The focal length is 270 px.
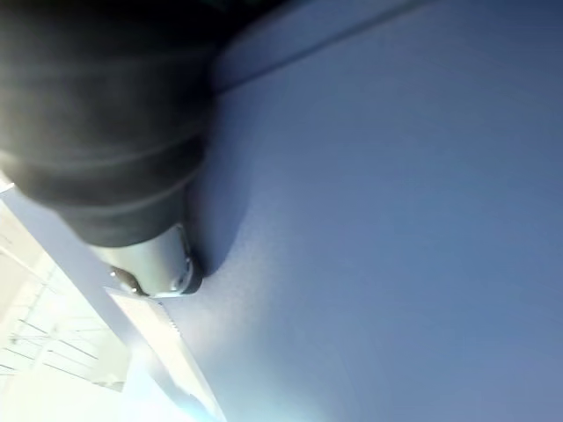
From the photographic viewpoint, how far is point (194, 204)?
89mm

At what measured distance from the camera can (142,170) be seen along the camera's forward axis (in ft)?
0.224

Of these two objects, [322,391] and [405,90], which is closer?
[405,90]

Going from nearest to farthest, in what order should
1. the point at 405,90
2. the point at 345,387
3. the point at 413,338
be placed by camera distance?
the point at 405,90 < the point at 413,338 < the point at 345,387

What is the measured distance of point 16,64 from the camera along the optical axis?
48 mm

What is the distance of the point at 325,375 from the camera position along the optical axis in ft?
0.331

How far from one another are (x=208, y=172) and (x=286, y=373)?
9.0 centimetres

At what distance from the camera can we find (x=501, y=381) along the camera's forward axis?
0.217ft

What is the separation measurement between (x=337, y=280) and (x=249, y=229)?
0.030 metres

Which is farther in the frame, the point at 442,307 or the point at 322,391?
the point at 322,391

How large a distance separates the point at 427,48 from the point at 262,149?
3.7 cm

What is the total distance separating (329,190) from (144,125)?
0.149 ft

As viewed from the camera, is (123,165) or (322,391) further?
(322,391)

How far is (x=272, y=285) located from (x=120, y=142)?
0.059m

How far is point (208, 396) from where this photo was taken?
0.184 m

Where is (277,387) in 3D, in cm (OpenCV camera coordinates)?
(0.2, 7.8, 12.6)

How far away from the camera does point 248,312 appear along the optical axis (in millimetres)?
104

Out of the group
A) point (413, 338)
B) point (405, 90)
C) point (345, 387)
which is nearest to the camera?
point (405, 90)

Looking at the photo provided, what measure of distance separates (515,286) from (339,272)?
3.6 centimetres

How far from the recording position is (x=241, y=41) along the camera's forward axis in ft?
0.181

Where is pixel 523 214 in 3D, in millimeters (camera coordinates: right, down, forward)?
(44, -1, 46)

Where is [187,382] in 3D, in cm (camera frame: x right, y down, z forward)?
(-6.0, 11.3, 18.6)

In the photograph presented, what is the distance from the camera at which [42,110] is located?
54 millimetres
